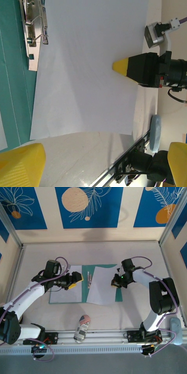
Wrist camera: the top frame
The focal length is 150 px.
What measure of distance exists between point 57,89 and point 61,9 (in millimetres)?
132

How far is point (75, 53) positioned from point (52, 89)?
3.19 inches

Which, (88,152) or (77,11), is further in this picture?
(88,152)

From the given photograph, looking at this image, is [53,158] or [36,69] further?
[53,158]

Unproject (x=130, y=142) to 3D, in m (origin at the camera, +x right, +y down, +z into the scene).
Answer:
(0.125, 0.164, 0.511)

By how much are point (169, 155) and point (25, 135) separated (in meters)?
0.204

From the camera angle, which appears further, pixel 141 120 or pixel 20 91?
pixel 141 120

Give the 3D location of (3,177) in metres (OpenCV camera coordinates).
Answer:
(-0.034, 0.032, 0.061)

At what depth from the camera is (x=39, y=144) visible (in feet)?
0.297

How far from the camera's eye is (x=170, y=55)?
0.256m

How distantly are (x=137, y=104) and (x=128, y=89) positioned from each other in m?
0.212

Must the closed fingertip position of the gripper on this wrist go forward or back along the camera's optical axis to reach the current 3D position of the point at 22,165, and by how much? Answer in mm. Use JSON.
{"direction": "back", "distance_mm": 20}

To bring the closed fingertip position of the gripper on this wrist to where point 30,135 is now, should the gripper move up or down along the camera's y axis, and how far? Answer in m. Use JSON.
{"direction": "down", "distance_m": 0.028}

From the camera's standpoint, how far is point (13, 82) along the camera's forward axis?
211 mm

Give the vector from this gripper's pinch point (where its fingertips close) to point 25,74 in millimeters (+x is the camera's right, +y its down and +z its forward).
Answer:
(-103, -62, 129)

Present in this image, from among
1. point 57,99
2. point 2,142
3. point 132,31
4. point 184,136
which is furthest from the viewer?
point 184,136

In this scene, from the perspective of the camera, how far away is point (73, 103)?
0.295 meters

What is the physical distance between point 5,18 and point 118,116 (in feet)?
0.852

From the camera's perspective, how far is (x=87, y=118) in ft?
1.069

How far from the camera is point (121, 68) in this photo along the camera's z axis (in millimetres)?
297

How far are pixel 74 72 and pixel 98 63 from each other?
6.1cm

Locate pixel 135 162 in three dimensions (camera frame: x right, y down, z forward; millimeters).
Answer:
(139, 227, 493)

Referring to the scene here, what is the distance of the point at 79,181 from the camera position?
0.336 m

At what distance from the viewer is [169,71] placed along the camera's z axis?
27.7cm

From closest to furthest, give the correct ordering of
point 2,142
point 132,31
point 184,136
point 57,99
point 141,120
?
point 2,142, point 57,99, point 132,31, point 141,120, point 184,136

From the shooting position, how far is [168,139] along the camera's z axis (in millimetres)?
745

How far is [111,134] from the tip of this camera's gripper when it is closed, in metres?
0.335
